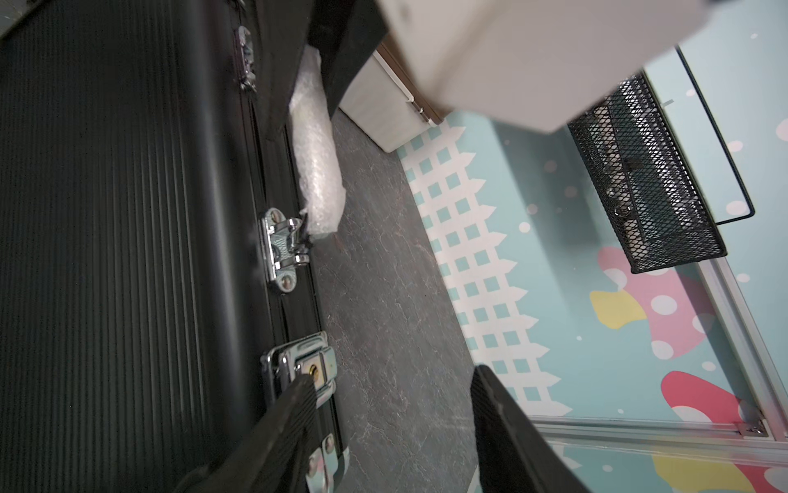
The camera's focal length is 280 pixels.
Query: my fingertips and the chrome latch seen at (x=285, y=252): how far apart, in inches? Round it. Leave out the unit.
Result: 3
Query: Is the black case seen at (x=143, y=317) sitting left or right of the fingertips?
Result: left
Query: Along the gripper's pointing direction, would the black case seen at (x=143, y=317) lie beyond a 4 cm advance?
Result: No
